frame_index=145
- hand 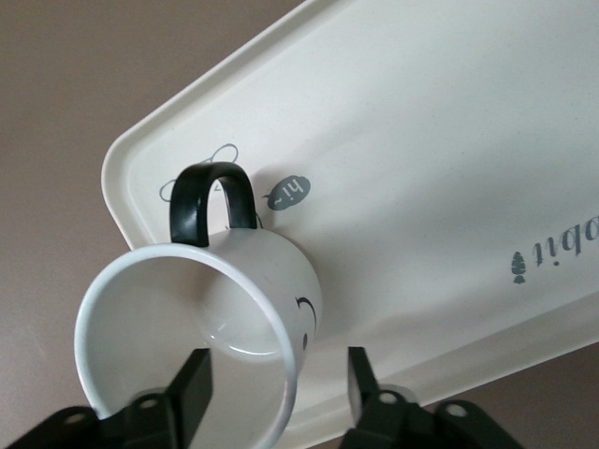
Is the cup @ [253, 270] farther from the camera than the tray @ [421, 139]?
no
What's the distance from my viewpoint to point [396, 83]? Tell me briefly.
Estimated at 18.9 cm.
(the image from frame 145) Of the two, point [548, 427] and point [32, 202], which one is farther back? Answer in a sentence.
Point [32, 202] is the farther one.
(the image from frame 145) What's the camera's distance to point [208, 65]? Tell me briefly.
21.1 cm, roughly.
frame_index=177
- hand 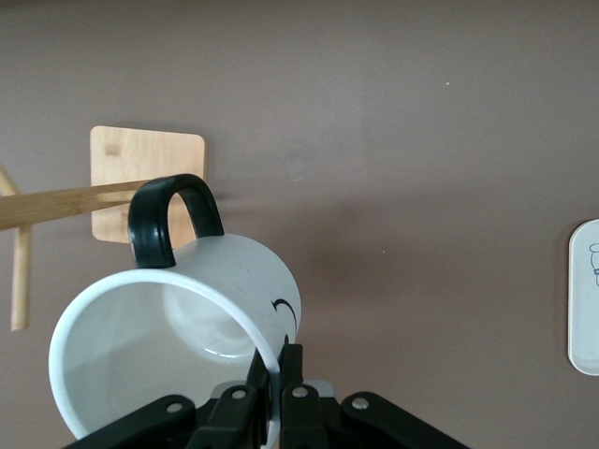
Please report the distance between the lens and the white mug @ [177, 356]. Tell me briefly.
About 19.8 cm.
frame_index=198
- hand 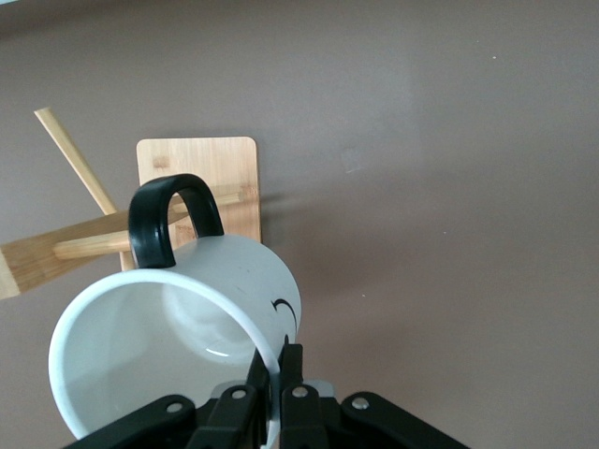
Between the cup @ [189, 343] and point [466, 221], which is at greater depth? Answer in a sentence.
I think point [466, 221].
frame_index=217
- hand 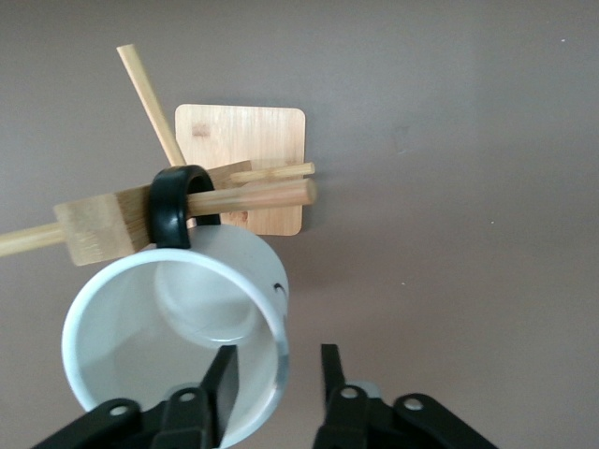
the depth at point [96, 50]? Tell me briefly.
Somewhere near 43.5 cm.
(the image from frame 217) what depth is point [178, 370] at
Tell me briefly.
About 20.3 cm.
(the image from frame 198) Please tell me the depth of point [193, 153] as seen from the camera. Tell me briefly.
Around 47.8 cm.
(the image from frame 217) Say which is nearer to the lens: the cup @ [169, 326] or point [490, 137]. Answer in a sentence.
The cup @ [169, 326] sits closer.
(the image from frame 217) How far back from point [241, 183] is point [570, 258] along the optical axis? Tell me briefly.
About 14.6 cm.
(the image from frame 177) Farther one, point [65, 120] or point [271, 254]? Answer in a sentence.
Point [65, 120] is the more distant one.
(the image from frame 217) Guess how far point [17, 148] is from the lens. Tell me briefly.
Depth: 46.2 cm.
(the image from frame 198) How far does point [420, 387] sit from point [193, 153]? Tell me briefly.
Approximately 47.0 cm.
